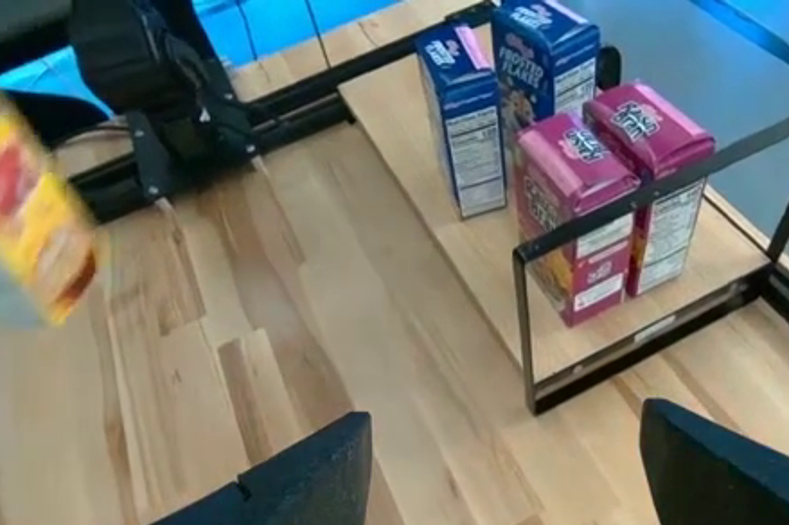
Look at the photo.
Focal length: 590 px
Q1. How far must the arm move sideways so the gripper is aligned with the pink box at 658,141 (cm)?
A1. 10.2cm to the right

Q2. How far must the arm move sideways so the gripper is aligned with the blue cereal box at 545,42 (cm)?
A2. 5.1cm to the right

Q3. How far must I push the gripper forward so the fingertips line up with the blue cereal box at 545,42 (cm)?
A3. Roughly 33.5cm

Q4. Distance from the jaw tips to the pink box at 658,141 along the approach axis (cm)?
A4. Roughly 23.9cm

Q5. For pointing straight at the blue cereal box at 545,42, is the needed shift up or down in the camera frame?
A5. Up

